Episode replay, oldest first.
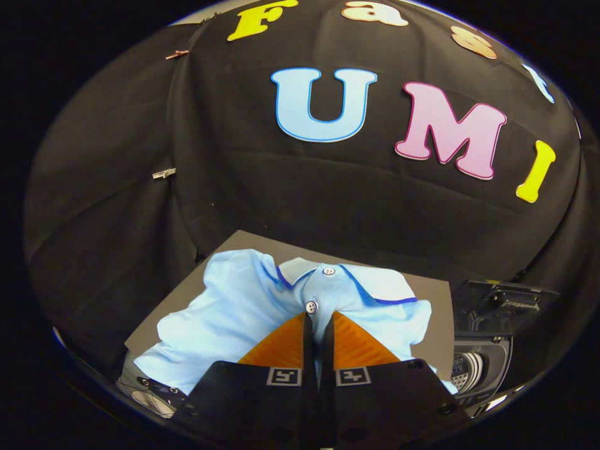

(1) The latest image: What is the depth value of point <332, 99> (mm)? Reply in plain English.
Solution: Estimated at 503 millimetres.
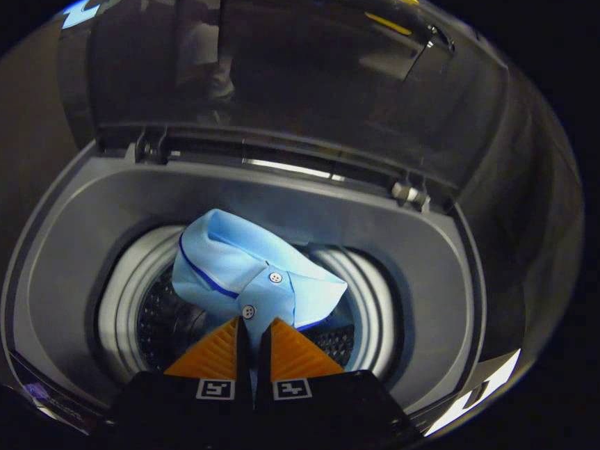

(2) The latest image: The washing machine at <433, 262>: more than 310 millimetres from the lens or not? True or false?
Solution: false
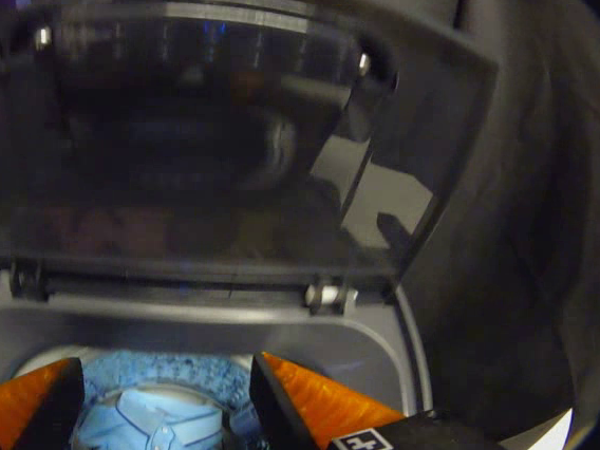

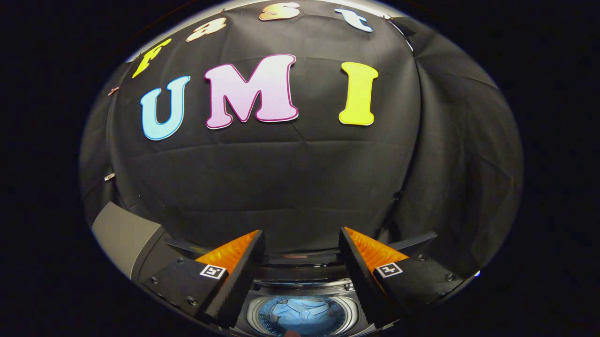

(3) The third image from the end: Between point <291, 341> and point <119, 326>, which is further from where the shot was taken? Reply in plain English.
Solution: The farther one is point <119, 326>.
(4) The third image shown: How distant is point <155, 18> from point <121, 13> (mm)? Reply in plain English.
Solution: I'd say 16 millimetres.
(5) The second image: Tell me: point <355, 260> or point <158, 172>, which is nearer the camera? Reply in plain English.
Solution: Looks like point <158, 172>.
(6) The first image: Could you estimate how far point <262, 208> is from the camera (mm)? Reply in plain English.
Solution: Roughly 848 millimetres.
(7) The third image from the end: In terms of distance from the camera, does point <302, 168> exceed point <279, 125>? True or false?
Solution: true
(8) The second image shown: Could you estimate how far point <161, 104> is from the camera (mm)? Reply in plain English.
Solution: That's 121 millimetres.
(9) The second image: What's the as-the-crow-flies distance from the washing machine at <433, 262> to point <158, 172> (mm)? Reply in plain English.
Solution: I'd say 245 millimetres.
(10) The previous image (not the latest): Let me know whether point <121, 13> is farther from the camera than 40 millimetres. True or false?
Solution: true
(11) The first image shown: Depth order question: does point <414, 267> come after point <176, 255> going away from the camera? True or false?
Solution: false
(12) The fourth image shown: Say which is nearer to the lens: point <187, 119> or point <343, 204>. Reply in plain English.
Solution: Point <187, 119> is nearer.
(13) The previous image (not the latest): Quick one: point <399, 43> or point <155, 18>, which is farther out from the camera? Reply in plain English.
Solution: That would be point <399, 43>.
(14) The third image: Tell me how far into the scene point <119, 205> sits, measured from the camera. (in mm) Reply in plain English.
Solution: I'd say 170 millimetres.
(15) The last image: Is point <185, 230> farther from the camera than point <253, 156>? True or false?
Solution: true
